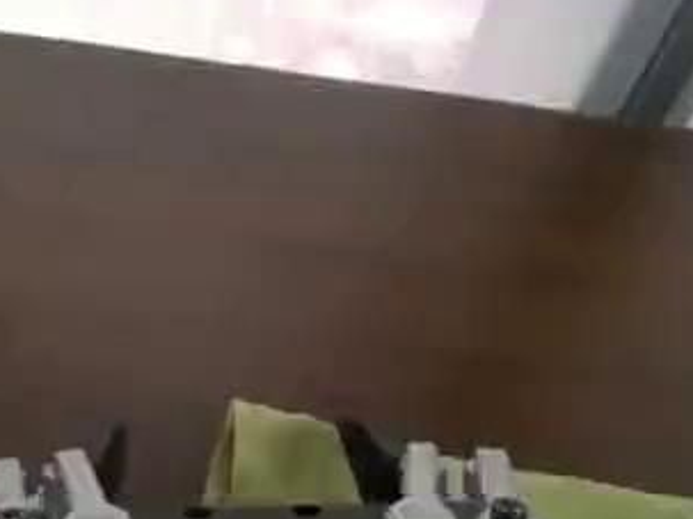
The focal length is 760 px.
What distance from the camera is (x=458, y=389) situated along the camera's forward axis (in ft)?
0.918

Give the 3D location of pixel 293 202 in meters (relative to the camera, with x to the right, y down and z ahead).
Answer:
(-0.025, -0.026, 0.338)

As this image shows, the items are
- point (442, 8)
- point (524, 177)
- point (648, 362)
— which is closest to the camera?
point (648, 362)

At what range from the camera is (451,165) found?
385 millimetres

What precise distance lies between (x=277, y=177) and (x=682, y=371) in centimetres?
18.0

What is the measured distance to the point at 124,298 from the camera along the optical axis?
27.4cm

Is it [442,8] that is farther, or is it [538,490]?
[442,8]

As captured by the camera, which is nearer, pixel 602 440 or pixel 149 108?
pixel 602 440

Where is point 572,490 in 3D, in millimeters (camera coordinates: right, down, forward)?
(69, 73, 255)

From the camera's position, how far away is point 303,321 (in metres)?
0.287

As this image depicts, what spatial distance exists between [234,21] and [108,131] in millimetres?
266

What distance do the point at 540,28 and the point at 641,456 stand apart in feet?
1.386

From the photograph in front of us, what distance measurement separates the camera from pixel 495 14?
60.7cm

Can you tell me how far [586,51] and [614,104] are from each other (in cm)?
5.7

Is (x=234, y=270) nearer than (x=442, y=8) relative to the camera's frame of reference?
Yes

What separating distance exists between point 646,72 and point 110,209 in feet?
1.622

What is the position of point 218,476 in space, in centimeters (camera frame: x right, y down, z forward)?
(-4.0, 6.7, 23.0)

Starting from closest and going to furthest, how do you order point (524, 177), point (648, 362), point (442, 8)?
point (648, 362) → point (524, 177) → point (442, 8)

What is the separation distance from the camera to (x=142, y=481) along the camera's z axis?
223 mm

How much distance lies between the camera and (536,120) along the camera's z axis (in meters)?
0.436

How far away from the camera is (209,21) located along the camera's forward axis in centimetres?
58.1

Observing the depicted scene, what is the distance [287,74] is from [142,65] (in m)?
0.080

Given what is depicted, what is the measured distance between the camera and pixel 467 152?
397 millimetres
